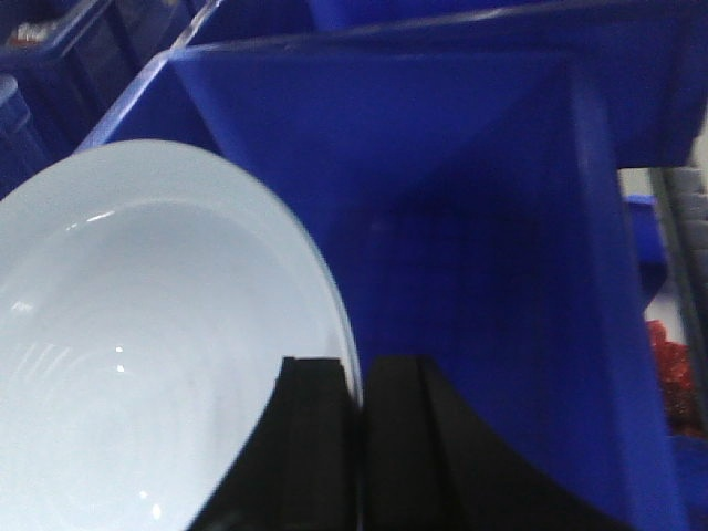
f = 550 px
### I need to know: is the point at (391, 282) nearer the camera than the point at (97, 372) is?
Nope

### I need to know: is the point at (297, 407) nearer the camera than the point at (226, 324) is?
Yep

### I need to know: is the point at (238, 157) nearer the camera than the point at (401, 456) is?
Nope

### The point at (297, 424) is how far from the camera? Reply in plain English.
I'd estimate 9.3 centimeters.

### How much is the distance from the point at (238, 157) to the point at (297, 424)? Reply in plain English.
They're about 47.0 centimeters apart.

### Based on this photo, what's the distance between the point at (297, 407) and the point at (391, 282)? Reply in plain English.
41.2 centimeters

